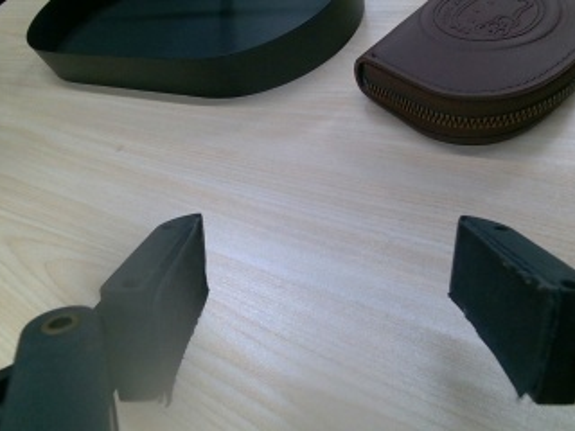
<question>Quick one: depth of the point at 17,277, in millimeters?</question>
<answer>Somewhere near 206 mm.</answer>
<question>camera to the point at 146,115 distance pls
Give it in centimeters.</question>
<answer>The camera is 25.9 cm from the point at 146,115.</answer>
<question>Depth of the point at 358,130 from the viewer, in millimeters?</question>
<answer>Roughly 198 mm from the viewpoint.</answer>
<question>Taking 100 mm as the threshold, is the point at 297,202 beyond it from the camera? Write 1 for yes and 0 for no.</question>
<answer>1</answer>
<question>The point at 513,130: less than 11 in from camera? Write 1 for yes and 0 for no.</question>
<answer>1</answer>
